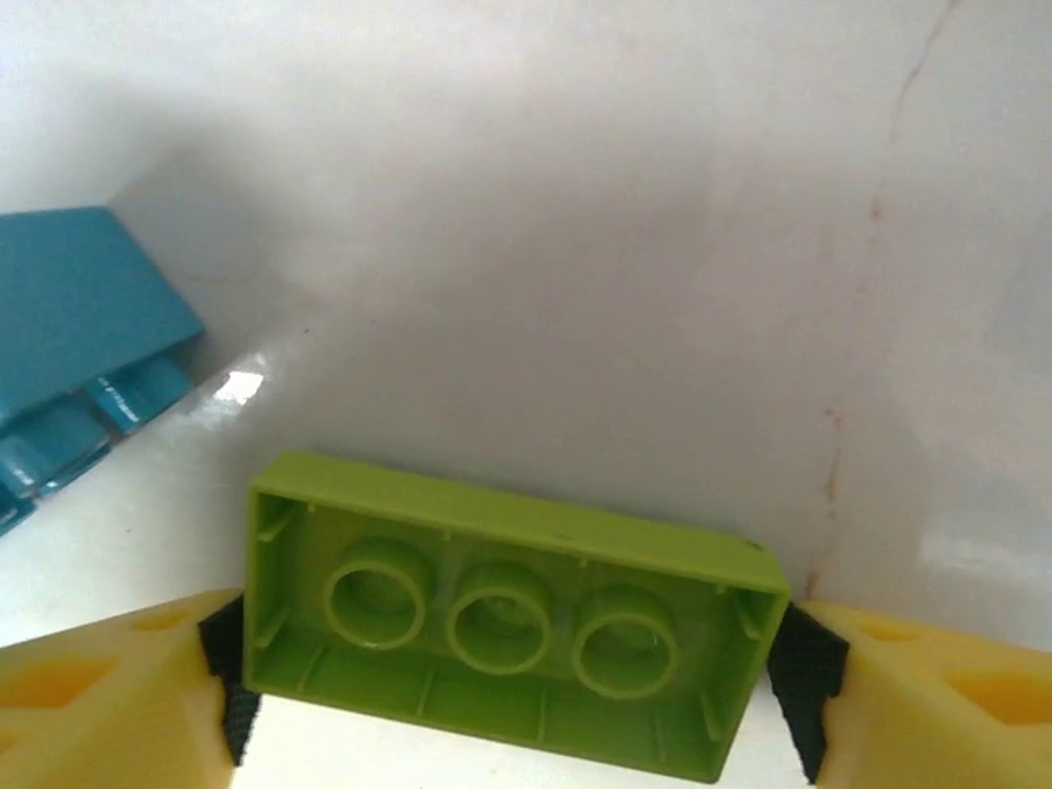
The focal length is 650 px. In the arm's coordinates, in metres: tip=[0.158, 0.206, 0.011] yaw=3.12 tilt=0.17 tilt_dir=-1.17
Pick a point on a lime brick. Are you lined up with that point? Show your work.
Lime brick: at (510, 635)
Spot straight below the gripper: (532, 625)
Offset right in the image ≈ -0.002 m
Offset up in the image ≈ 0.004 m
Image right, in the arm's axes = (cos(yaw), sin(yaw)) = (cos(3.12), sin(3.12)) = (-1.000, 0.022)
Image up, in the arm's axes = (-sin(yaw), cos(yaw)) = (-0.022, -1.000)
Move = offset right × image right + offset up × image up = -0.002 × (-1.000, 0.022) + 0.004 × (-0.022, -1.000) = (0.002, -0.004) m
New position = tip + move = (0.158, 0.206) + (0.002, -0.004) = (0.160, 0.202) m
Length of the move = √(0.002² + (-0.004)²) = 0.004 m
Lined up (within 0.02 m)? 0.004 < 0.02, so yes
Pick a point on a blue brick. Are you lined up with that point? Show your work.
Blue brick: at (74, 354)
Spot straight below the gripper: (532, 625)
Offset right in the image ≈ -0.046 m
Offset up in the image ≈ 0.044 m
Image right, in the arm's axes = (cos(yaw), sin(yaw)) = (cos(3.12), sin(3.12)) = (-1.000, 0.022)
Image up, in the arm's axes = (-sin(yaw), cos(yaw)) = (-0.022, -1.000)
Move = offset right × image right + offset up × image up = -0.046 × (-1.000, 0.022) + 0.044 × (-0.022, -1.000) = (0.045, -0.045) m
New position = tip + move = (0.158, 0.206) + (0.045, -0.045) = (0.203, 0.161) m
Length of the move = √(0.045² + (-0.045)²) = 0.064 m
Lined up (within 0.02 m)? 0.064 ≥ 0.02, so no
